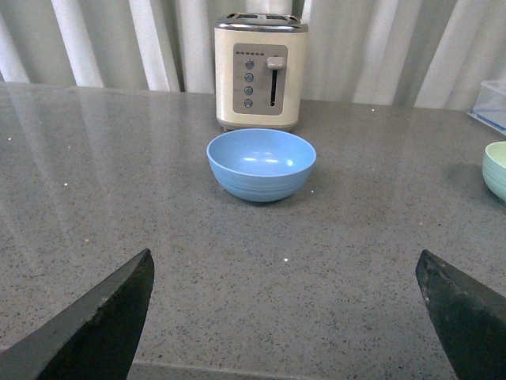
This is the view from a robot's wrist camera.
Moving straight along its axis, the tool tip reaches the level of the blue bowl at pixel [261, 163] after 341 millimetres.
